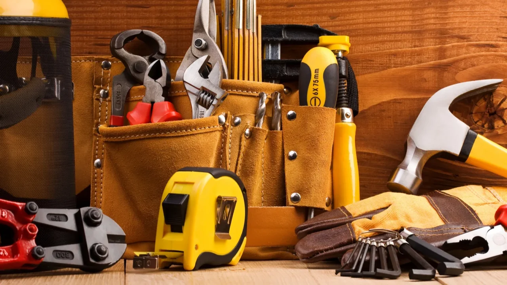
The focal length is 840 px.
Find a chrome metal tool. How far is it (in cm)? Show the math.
Location: (204, 88)
Edges: (201, 57), (206, 116)
Size in the image = sqrt((206 - 201)^2 + (116 - 57)^2) = 59 px
Physical size ≈ 5.3 cm
Distance from the camera = focal length * physical size / size in the image = 840 * 5.3 / 59 = 75.5 cm
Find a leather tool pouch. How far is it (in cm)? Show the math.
Location: (202, 146)
Edges: (76, 138), (330, 176)
Size in the image = sqrt((330 - 76)^2 + (176 - 138)^2) = 257 px
Physical size ≈ 23.4 cm
Distance from the camera = focal length * physical size / size in the image = 840 * 23.4 / 257 = 76.5 cm
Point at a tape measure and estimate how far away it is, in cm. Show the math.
Location: (199, 221)
Edges: (161, 268), (235, 175)
Size in the image = sqrt((235 - 161)^2 + (268 - 175)^2) = 119 px
Physical size ≈ 9.3 cm
Distance from the camera = focal length * physical size / size in the image = 840 * 9.3 / 119 = 65.6 cm
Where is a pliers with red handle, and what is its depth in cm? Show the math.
Location: (154, 98)
Edges: (149, 122), (160, 59)
Size in the image = sqrt((160 - 149)^2 + (122 - 59)^2) = 64 px
Physical size ≈ 5.7 cm
Distance from the camera = focal length * physical size / size in the image = 840 * 5.7 / 64 = 74.8 cm
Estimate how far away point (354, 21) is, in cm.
85.8
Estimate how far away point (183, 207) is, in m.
0.642
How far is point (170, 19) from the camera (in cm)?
83.7
